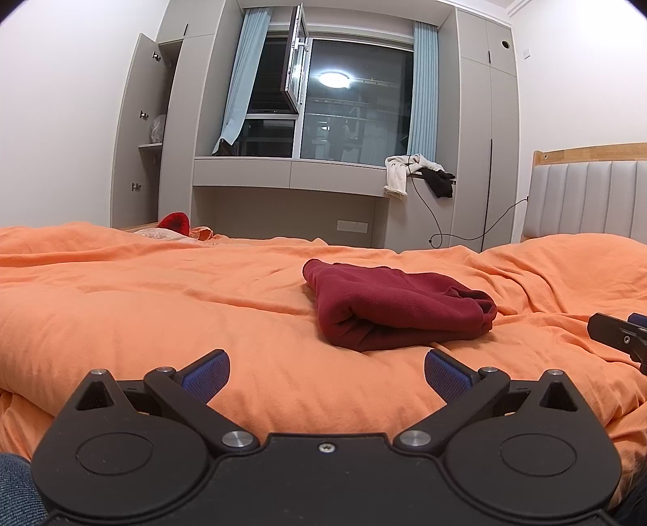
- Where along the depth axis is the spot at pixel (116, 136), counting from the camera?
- 59.1 in or so.
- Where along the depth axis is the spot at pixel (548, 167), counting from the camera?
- 49.8 in or so.
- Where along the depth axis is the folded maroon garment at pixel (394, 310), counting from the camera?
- 11.8 in or so.
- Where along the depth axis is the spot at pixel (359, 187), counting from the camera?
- 74.8 in or so.
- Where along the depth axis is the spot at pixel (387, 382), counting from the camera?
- 9.0 in or so.
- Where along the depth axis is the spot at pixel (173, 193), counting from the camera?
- 72.4 in or so.
